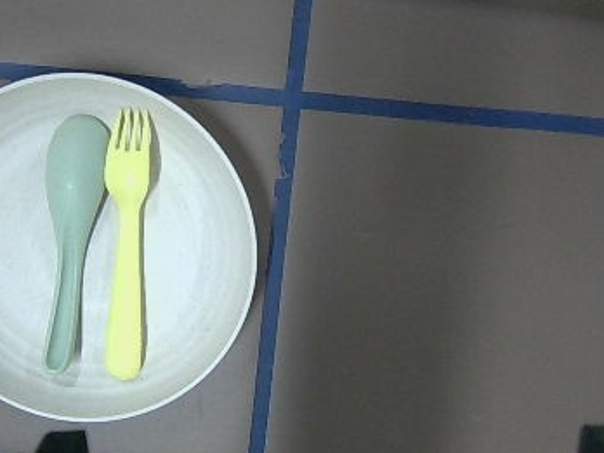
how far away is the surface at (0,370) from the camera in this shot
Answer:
0.468 m
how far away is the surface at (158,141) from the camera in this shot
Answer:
0.461 m
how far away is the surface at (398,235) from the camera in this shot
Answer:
0.475 m
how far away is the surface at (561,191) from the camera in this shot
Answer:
0.471 m
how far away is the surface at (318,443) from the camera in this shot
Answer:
0.495 m
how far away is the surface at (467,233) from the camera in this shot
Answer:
0.474 m
